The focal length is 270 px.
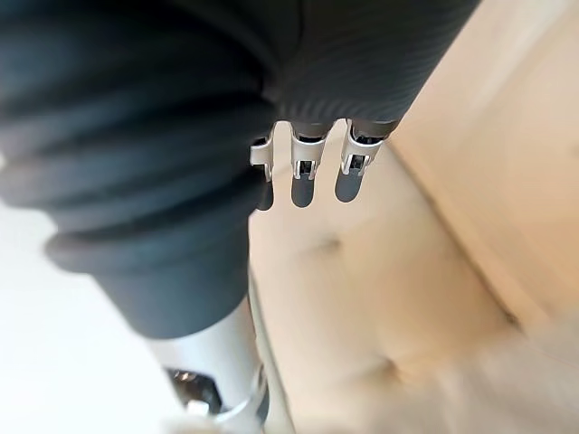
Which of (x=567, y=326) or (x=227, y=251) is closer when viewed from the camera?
(x=227, y=251)

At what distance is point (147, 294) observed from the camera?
6.1 centimetres

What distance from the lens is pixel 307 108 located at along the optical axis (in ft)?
0.24

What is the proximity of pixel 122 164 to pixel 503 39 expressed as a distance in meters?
0.34

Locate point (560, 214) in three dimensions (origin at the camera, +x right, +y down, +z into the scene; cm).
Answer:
(24.1, -1.3, 23.5)

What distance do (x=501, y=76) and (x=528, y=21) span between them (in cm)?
4.5

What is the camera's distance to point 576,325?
227 millimetres

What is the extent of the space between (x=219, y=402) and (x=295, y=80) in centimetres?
9.4

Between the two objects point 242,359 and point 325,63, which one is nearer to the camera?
point 325,63

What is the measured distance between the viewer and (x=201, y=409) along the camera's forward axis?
83 mm

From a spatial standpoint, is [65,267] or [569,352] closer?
[65,267]

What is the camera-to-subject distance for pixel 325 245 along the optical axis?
0.51m

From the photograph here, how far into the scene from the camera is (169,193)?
5.2 centimetres

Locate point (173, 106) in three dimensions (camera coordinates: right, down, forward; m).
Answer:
(-0.018, -0.020, 0.045)

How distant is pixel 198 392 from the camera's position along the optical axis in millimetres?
81

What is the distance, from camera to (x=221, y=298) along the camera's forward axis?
70mm

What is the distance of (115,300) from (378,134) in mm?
116

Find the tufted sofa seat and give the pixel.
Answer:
[361,297]
